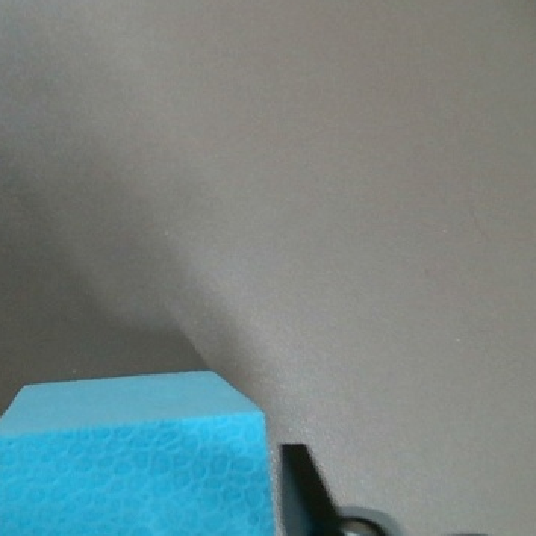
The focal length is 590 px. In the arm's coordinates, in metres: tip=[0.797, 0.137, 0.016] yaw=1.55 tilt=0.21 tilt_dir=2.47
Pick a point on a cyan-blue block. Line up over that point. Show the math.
Cyan-blue block: at (130, 497)
Spot straight below the gripper: (143, 462)
Gap right in the image ≈ -0.006 m
Gap up in the image ≈ 0.005 m, ignoring height (the point only appears below the landing spot because of the viewpoint)
Image right, in the arm's axes = (cos(yaw), sin(yaw)) = (cos(1.55), sin(1.55)) = (0.021, 1.000)
Image up, in the arm's axes = (-sin(yaw), cos(yaw)) = (-1.000, 0.021)
Move = gap right × image right + gap up × image up = -0.006 × (0.021, 1.000) + 0.005 × (-1.000, 0.021) = (-0.005, -0.006) m
New position = tip + move = (0.797, 0.137) + (-0.005, -0.006) = (0.792, 0.131) m
Length of the move = √((-0.005)² + (-0.006)²) = 0.008 m
Lined up to begin with (within 0.02 m)? 0.008 < 0.02, so yes
